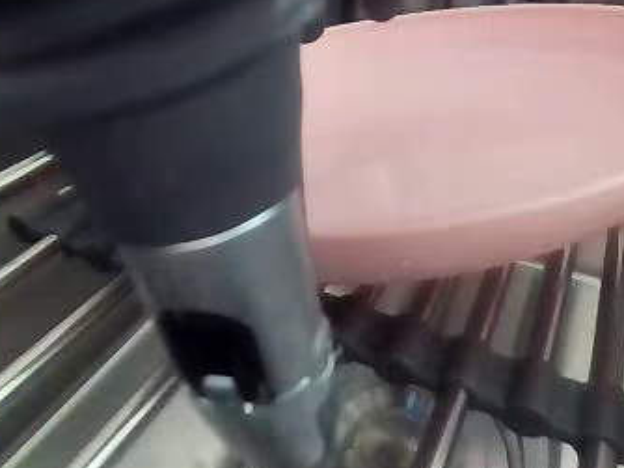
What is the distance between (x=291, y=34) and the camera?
5.2cm

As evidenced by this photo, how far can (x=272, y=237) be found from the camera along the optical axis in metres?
0.06

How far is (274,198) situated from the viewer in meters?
0.06

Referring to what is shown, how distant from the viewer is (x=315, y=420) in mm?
78

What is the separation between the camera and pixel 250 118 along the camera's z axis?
5.4cm

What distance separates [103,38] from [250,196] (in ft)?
0.07

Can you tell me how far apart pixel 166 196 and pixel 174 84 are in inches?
0.46

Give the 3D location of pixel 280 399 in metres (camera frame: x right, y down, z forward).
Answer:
(-0.004, 0.021, 0.072)

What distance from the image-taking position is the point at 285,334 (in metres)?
0.07

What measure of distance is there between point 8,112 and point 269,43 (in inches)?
0.93

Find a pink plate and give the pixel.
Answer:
[515,142]

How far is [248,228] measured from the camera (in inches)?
2.36

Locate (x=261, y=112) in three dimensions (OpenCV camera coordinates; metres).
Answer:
(-0.005, -0.012, 0.054)

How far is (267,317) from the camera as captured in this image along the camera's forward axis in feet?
0.22
